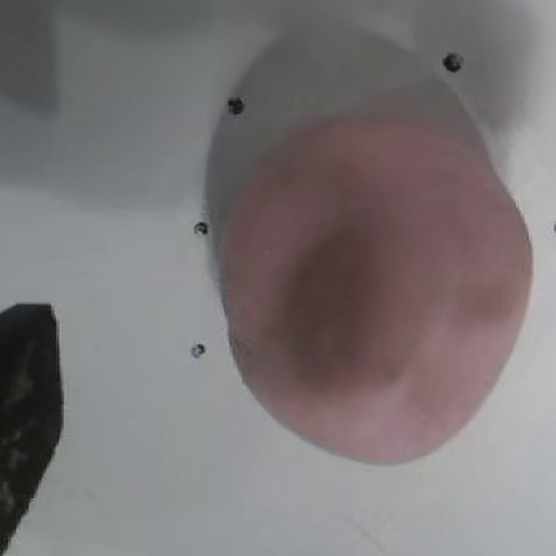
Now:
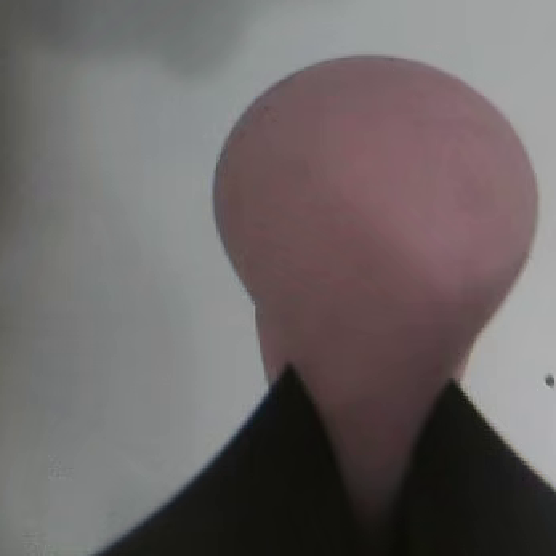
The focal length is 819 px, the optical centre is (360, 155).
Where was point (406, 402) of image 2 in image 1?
on the gripper
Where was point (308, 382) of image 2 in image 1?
on the gripper
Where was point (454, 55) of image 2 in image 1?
out of view
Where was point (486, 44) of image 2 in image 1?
out of view
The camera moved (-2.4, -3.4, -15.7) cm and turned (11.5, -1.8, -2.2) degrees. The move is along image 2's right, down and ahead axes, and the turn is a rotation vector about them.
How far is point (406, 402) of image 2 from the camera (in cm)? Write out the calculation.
Same point in image 1: it moves with the camera, so can't triangulate
Depth ≈ 9.1 cm
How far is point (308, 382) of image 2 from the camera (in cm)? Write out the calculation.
Same point in image 1: it moves with the camera, so can't triangulate
Depth ≈ 9.5 cm
